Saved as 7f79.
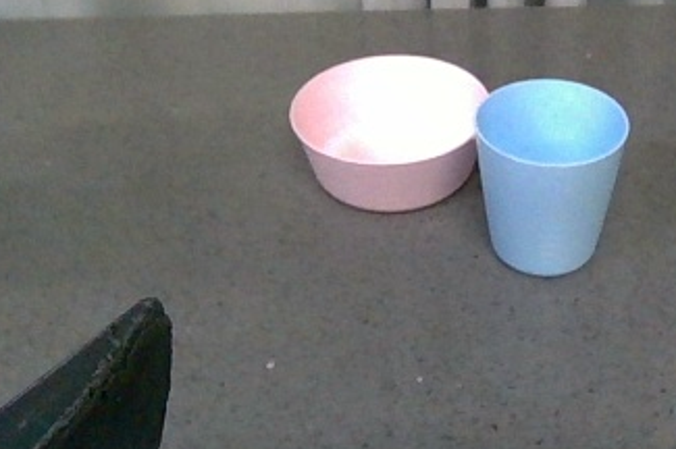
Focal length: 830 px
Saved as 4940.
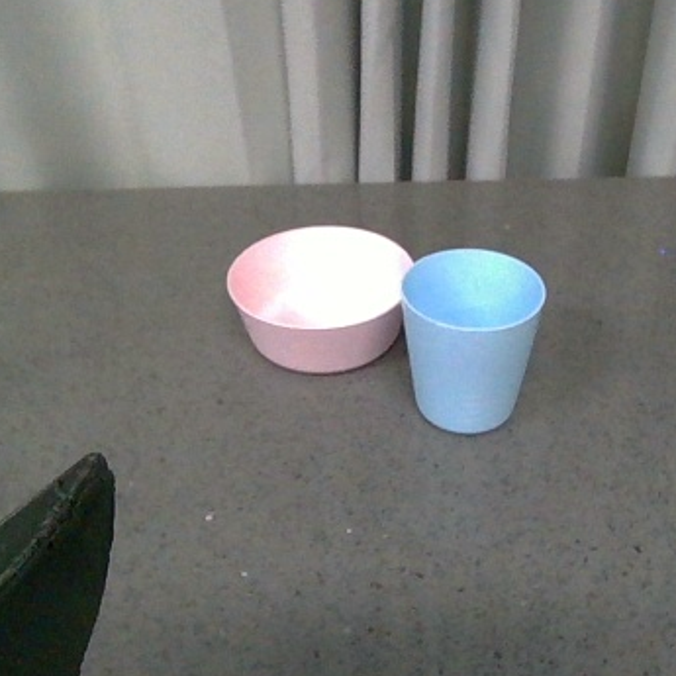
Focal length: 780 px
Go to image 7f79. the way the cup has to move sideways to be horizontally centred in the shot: left.
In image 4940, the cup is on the right.
